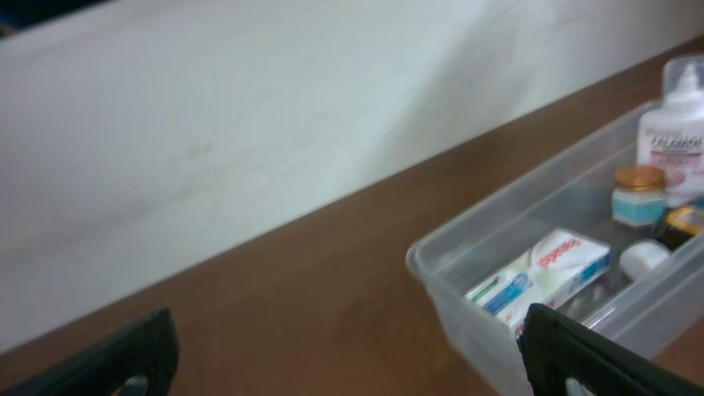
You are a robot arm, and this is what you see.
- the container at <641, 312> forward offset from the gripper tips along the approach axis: 0.093 metres.
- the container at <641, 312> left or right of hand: Right.
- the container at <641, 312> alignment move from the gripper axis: Right 0.177 metres, then down 0.085 metres.
